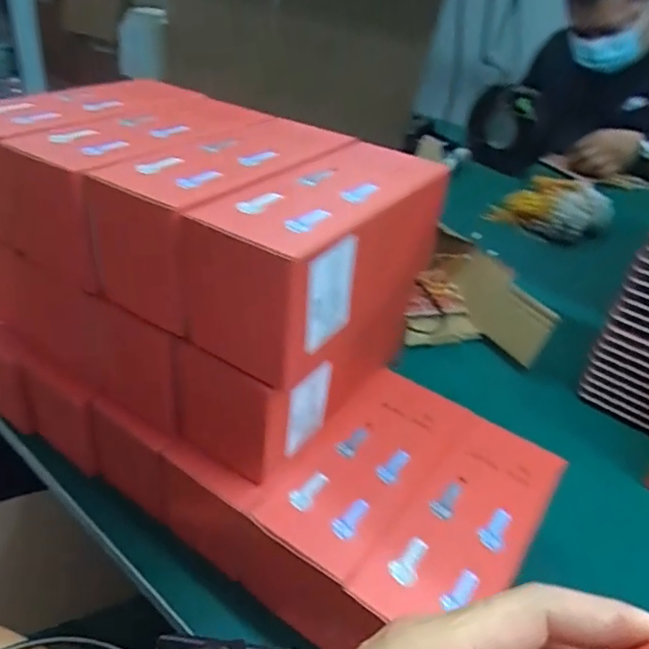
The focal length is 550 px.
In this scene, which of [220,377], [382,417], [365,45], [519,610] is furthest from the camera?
[365,45]

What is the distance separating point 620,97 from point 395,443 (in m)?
1.040

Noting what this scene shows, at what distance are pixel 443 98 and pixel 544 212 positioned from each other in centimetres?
24.3

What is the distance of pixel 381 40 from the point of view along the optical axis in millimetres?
930

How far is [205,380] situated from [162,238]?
9.3cm

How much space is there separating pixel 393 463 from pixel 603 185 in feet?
2.897

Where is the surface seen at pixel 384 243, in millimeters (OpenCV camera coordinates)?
(36, -49, 339)

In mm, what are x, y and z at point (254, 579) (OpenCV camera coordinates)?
(-50, 180, 389)

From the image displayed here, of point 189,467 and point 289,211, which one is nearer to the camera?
point 289,211

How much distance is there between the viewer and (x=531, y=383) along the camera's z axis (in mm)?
616

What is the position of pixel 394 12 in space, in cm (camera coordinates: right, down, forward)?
(10.6, -47.4, 85.1)

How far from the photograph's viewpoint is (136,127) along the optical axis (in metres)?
0.392

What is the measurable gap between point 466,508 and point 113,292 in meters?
0.267

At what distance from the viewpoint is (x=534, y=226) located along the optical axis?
2.825 ft

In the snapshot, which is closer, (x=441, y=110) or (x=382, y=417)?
(x=382, y=417)

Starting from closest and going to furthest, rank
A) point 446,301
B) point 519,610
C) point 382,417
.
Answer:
point 519,610 < point 382,417 < point 446,301

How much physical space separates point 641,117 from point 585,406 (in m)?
0.846

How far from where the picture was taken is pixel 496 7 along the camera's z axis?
0.748m

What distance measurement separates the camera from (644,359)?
1.760 ft

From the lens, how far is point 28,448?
0.475m

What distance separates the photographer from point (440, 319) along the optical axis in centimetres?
64.9

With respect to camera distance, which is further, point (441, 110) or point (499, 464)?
point (441, 110)

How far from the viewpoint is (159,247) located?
312mm
